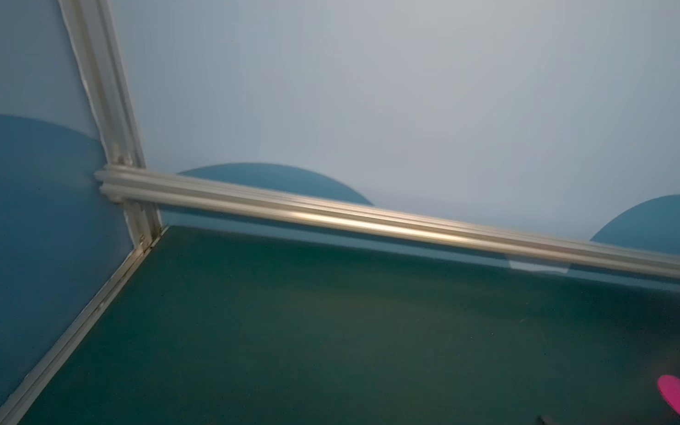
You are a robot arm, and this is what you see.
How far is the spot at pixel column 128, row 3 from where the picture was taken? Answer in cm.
40.1 centimeters.
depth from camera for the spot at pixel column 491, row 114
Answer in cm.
43.6 centimeters.
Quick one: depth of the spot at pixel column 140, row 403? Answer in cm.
29.7 centimeters.
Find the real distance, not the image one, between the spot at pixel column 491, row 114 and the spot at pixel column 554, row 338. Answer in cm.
32.3 centimeters.
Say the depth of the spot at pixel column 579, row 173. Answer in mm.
474 millimeters.
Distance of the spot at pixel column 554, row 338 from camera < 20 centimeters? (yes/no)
No.
